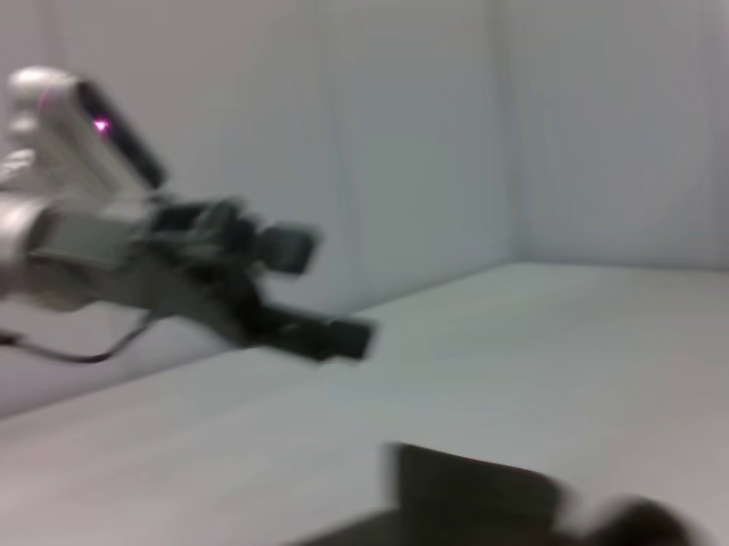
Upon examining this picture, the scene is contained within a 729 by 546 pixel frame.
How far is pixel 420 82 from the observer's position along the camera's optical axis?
45.71 inches

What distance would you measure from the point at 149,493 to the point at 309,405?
0.190 metres

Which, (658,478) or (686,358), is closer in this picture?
(658,478)

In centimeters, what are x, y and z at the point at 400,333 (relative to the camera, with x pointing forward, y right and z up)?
(92.5, 3.9, -7.8)

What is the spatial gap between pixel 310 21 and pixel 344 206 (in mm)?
277

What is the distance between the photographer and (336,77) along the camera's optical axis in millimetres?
1054

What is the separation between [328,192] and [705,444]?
0.680m

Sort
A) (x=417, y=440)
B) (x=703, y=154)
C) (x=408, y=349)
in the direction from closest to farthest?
(x=417, y=440) < (x=408, y=349) < (x=703, y=154)

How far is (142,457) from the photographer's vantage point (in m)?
0.619

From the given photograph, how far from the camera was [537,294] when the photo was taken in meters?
1.062

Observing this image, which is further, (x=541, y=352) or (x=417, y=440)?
(x=541, y=352)

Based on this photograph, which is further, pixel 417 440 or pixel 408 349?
pixel 408 349

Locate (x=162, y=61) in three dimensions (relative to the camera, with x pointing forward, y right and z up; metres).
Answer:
(0.882, -0.264, 0.272)

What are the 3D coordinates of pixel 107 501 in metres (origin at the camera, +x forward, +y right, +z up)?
(0.545, -0.206, -0.176)

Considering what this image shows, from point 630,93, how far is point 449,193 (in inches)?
13.02

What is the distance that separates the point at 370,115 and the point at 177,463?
26.60 inches

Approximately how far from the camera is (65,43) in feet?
2.646

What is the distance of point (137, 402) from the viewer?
2.544 ft

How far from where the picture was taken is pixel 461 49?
1210mm

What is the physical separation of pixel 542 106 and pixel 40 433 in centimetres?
92.3

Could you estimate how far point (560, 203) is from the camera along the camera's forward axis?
122.4 centimetres

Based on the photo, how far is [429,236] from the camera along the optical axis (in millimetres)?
1205

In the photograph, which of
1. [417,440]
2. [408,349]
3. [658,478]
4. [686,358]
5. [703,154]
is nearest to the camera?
[658,478]
